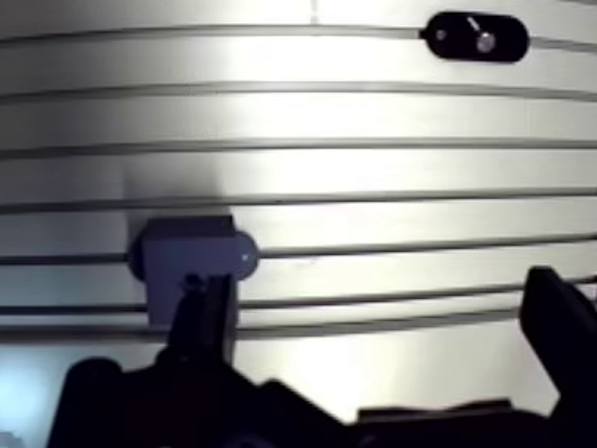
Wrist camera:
Q: Give me the range from the camera to the blue block at (188, 263).
(a) 101.2cm (b) 47.1cm
A: b
Q: Estimate the camera's range to the bolt at (486, 38).
(a) 47.7cm (b) 80.7cm (c) 136.5cm
A: a
Q: Please tell me the depth of the point at (311, 185) as seen from the camera.
(a) 24.6cm (b) 36.4cm (c) 54.0cm
A: c
